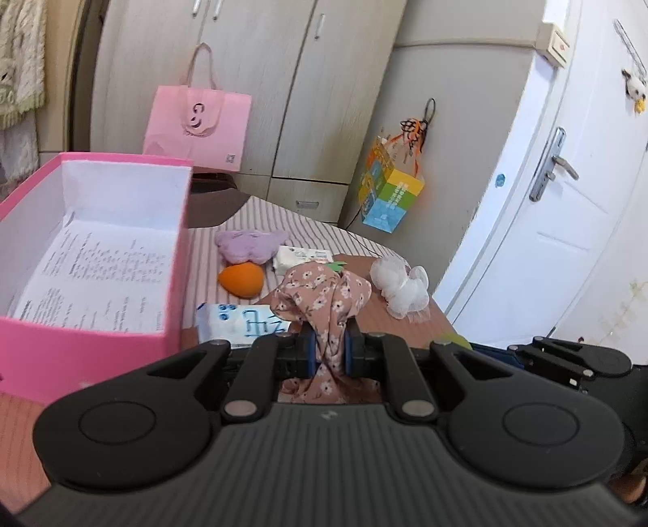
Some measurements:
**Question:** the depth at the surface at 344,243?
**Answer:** Somewhere near 518 mm.

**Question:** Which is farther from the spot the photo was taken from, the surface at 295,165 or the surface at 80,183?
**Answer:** The surface at 295,165 is the farther one.

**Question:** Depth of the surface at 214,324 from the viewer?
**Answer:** It's 261 mm away.

